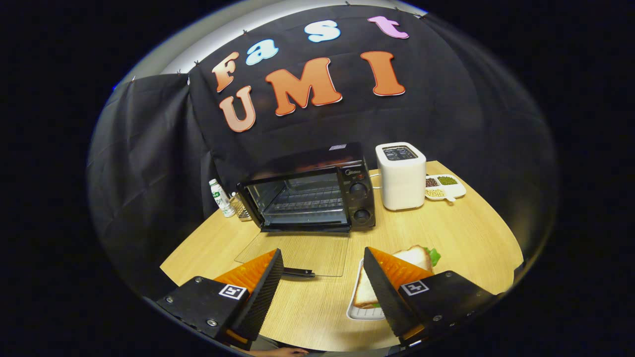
Input: Taking 20 cm as the threshold, is the white pop-up toaster @ (x=400, y=176) beyond it from the camera? Answer yes or no.
Output: Yes
Input: Depth of the green label @ (x=221, y=197) from the viewer, in cm? Leave out the unit.
Output: 54
Input: Can you tell how far the spot at pixel (x=306, y=203) is from the camera, in cm? Leave out the unit.
Output: 47
Input: Guess how far the black toaster oven @ (x=318, y=191) is from the lens. [cm] Leave out the unit.
Output: 51
